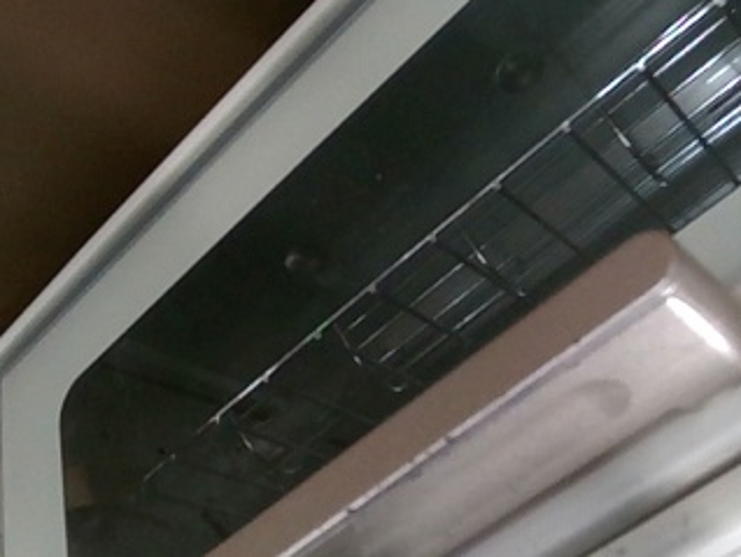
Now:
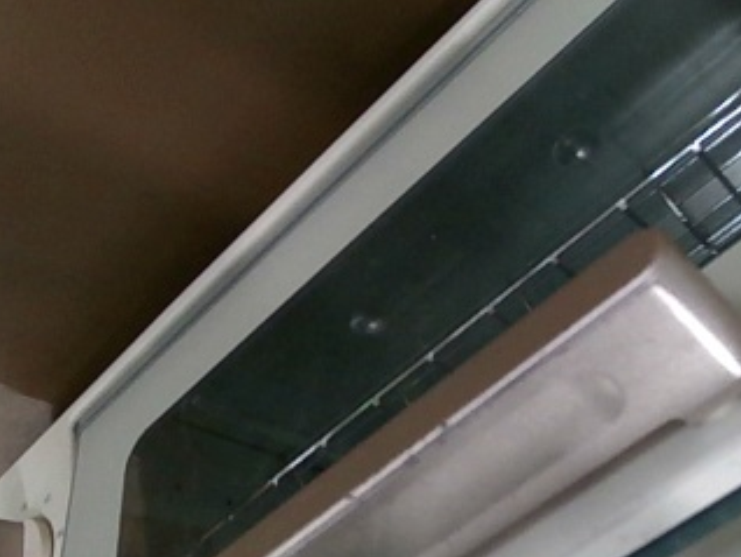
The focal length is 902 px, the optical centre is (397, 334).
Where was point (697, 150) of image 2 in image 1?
[643, 70]
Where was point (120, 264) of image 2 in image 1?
[36, 199]
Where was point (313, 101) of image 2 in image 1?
[237, 19]
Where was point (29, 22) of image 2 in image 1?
out of view
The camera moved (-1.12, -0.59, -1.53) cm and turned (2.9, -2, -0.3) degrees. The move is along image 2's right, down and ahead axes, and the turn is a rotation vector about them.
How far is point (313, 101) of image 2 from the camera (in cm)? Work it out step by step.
In image 1: (237, 19)
Lens distortion: small
Corrected for the turn = (237, 19) rotated by (-2.9, 2, 0.3) degrees = (273, 70)
Parallax in x = 273 − 313 = -40 px
Pixels from centre = 273 − 397 = -124 px
Depth = (focal length × move right − pixels from centre × move ahead) / parallax = (902 × (-1.12) − (-124) × (-1.53)) / (-40) = (-1010.24 − 189.72) / (-40) = -1199.96 / (-40) = 30.0 cm
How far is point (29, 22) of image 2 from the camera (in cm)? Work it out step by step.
In image 1: out of view, so can't triangulate
Estimated depth ≈ 24.7 cm
